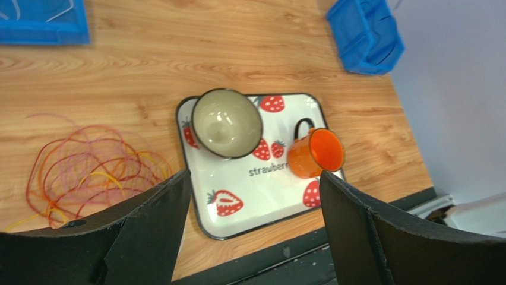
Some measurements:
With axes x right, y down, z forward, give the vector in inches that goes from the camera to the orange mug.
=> (3.7, 1.6, 19.8)
